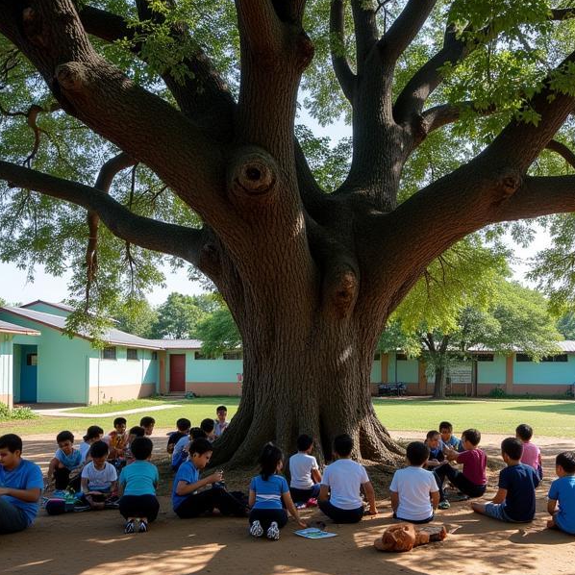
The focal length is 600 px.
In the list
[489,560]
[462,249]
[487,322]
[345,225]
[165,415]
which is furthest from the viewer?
[487,322]

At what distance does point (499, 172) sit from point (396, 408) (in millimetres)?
20972

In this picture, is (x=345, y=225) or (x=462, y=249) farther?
(x=462, y=249)

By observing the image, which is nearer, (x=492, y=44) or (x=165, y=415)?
(x=492, y=44)

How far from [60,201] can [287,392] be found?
868cm

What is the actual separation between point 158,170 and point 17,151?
830 centimetres

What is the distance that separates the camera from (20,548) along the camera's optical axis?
5.48m

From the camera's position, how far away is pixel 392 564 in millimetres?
4818

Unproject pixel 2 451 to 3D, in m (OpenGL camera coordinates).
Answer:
(-2.69, -1.56, -5.76)

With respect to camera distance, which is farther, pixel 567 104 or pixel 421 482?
pixel 567 104

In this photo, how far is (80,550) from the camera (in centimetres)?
539

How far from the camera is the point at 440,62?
10253 millimetres

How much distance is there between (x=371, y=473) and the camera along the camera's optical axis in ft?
25.8

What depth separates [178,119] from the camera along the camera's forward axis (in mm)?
6504

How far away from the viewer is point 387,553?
5.15m

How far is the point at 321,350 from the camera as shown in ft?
26.5

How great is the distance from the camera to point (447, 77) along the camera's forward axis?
846cm

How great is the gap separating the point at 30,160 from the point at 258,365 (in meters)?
7.89

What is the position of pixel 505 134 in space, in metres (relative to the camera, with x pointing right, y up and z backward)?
(2.71, 1.90, -7.36)

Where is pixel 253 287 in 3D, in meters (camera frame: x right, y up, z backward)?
(-0.44, 0.00, -7.93)

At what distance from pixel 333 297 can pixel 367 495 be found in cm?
266

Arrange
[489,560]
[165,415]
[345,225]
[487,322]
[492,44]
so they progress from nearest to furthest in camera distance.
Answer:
[489,560] → [492,44] → [345,225] → [165,415] → [487,322]

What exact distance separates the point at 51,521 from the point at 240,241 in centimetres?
379
